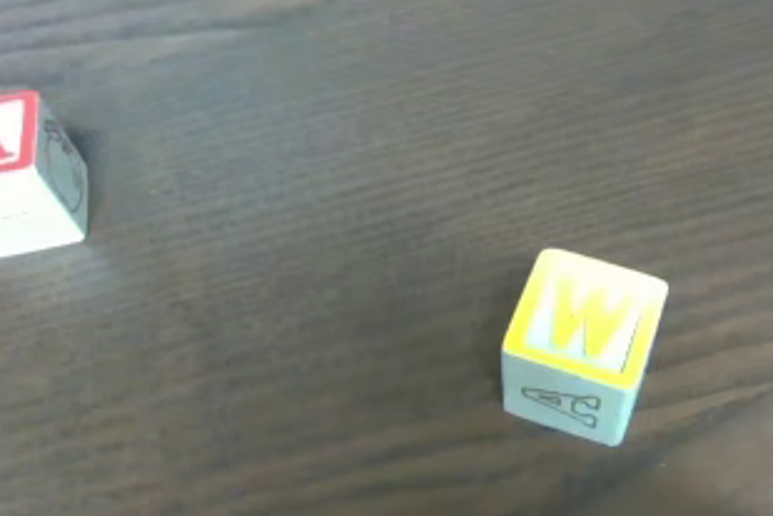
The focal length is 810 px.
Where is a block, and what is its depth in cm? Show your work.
Position in the image: (582, 332)
Opposite edges: (553, 426), (602, 261)
Span in pixels = √((602 − 553)² + (426 − 261)²) = 172 px
Actual span ≈ 4.0 cm
Distance = focal length × actual span ÷ span in pixels = 810 × 4.0 ÷ 172 = 18.8 cm
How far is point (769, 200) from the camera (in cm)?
22.7
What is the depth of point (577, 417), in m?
0.19
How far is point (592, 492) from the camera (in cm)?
19.0
